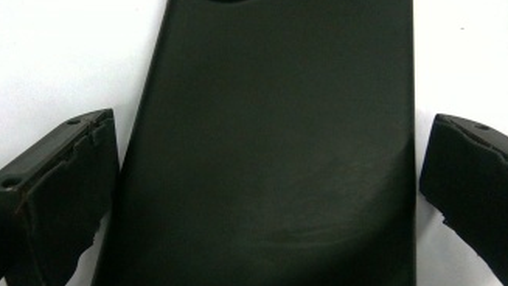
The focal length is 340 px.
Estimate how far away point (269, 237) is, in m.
0.078
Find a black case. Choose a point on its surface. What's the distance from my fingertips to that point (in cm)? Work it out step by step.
Where the fingertips would meet: pixel (268, 139), depth ≈ 11.4 cm
Black case: pixel (263, 216), depth ≈ 8.0 cm
Forward = object depth - fingertip depth = 8.0 - 11.4 = -3.4 cm
Right of the fingertips ≈ -0.4 cm
Down from the fingertips ≈ 1.6 cm
Straight-line distance = sqrt(forward^2 + right^2 + down^2) = sqrt((-3.4)^2 + (-0.4)^2 + 1.6^2) = 3.8 cm
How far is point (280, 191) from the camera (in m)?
0.081
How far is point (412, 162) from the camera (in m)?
0.083
